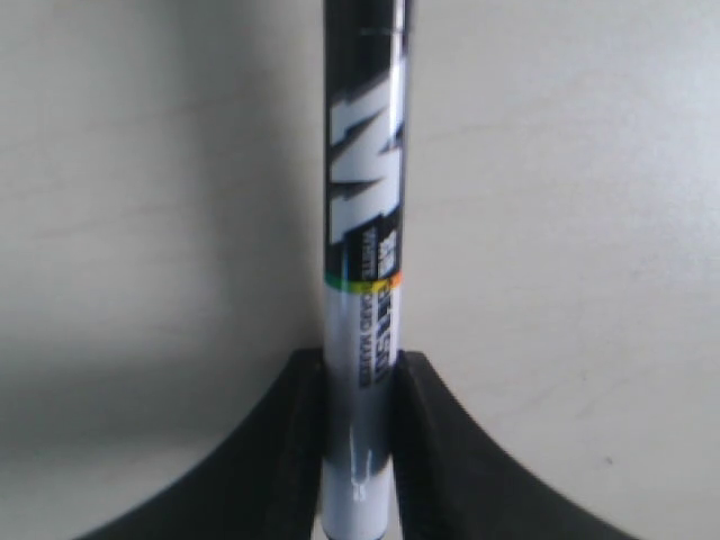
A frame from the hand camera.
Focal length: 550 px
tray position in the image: Not in this picture
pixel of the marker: (362, 259)
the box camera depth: Not in view
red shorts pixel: Not in view
